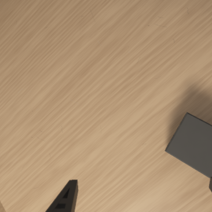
Fingertips: closer than 23 cm to the block? Return a boolean. Answer: true
